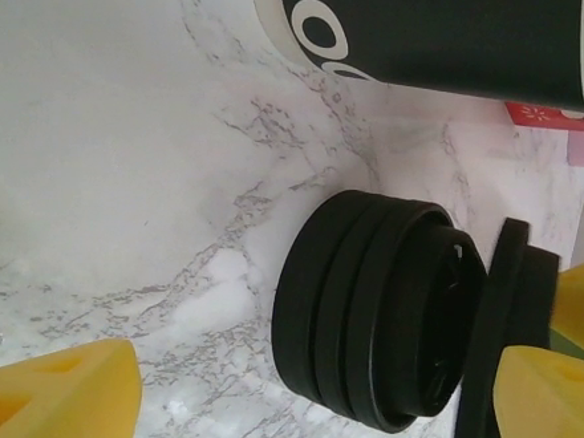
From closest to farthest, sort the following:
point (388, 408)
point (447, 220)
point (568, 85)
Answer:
point (568, 85) → point (388, 408) → point (447, 220)

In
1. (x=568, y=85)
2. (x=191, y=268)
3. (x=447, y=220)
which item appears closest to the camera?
(x=568, y=85)

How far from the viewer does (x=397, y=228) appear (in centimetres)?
17.8

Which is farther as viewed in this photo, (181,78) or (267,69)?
(267,69)

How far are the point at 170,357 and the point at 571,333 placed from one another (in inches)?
6.36

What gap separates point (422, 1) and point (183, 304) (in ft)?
0.343

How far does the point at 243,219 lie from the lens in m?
0.168

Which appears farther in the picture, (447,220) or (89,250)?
(447,220)

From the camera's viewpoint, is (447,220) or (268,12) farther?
(447,220)

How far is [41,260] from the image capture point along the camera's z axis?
0.118 metres

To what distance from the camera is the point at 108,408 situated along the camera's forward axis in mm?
84

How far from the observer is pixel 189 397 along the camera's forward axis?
0.536 feet

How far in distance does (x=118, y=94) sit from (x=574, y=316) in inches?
7.50

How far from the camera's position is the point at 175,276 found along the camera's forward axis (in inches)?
5.92

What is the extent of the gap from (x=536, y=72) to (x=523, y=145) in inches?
13.34

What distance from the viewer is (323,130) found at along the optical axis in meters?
0.194

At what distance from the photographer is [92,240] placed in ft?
0.418

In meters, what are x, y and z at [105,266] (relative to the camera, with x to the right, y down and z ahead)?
(-0.046, 0.012, 0.131)

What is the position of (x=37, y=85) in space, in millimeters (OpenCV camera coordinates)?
(-53, -28, 111)

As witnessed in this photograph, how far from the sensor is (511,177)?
0.407 metres

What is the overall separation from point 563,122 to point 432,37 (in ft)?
0.895

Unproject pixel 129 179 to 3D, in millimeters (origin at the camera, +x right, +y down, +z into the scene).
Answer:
(-41, -10, 132)

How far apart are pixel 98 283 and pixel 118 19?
0.064 meters
